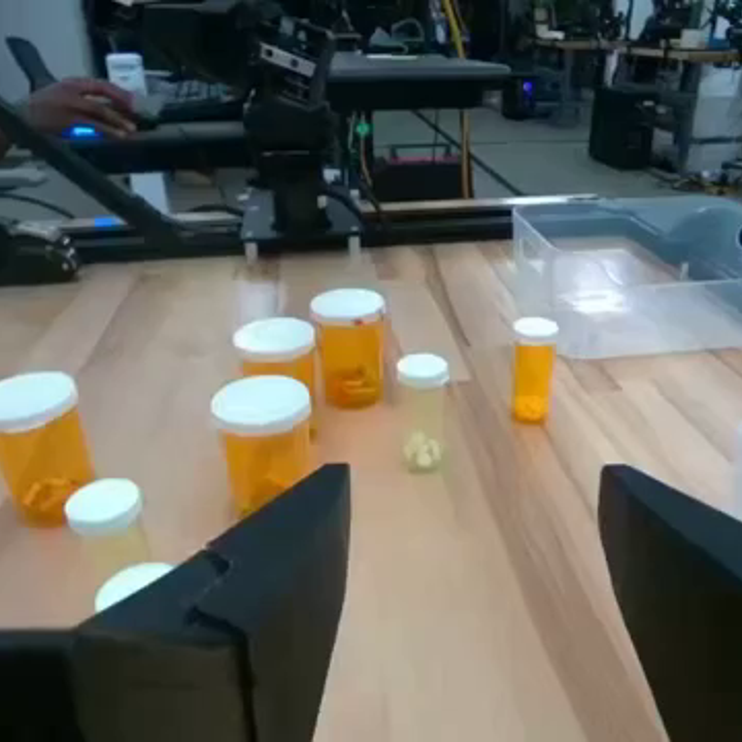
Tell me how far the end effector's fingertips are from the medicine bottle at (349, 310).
The gap is 31.0 cm.
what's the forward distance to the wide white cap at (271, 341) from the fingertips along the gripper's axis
About 25.5 cm.
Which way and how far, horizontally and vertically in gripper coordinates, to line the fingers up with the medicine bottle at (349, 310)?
Move the gripper 5.6 cm left and 5.1 cm down.
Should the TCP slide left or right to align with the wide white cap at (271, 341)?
The wide white cap at (271, 341)? left.
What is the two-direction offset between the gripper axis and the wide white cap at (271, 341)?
To line the gripper up with the wide white cap at (271, 341) in its own frame, it should move 9.4 cm left and 5.7 cm down.
